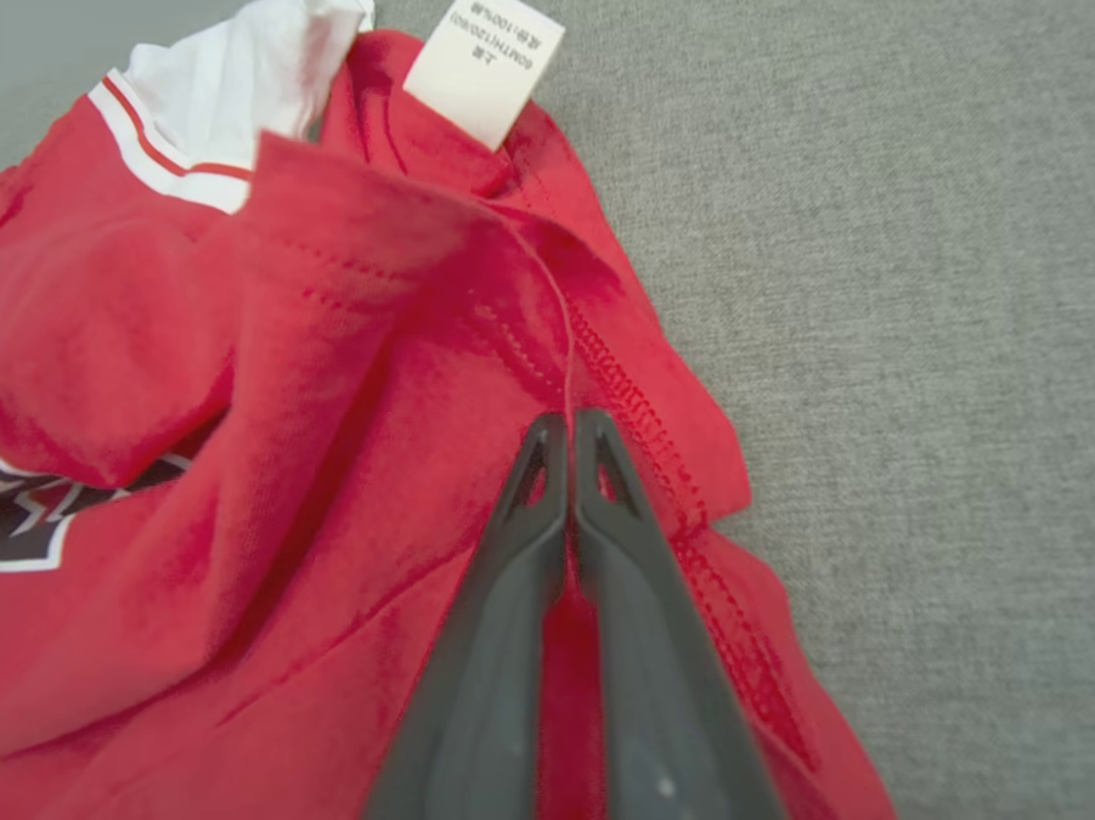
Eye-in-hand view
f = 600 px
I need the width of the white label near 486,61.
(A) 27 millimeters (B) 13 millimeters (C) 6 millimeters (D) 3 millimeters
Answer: A
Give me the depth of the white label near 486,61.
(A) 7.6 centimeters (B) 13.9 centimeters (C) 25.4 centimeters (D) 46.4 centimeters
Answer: B
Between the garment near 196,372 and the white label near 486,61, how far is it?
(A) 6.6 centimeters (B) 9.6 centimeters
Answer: B
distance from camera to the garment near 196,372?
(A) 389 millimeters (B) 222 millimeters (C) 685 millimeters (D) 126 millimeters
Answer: D
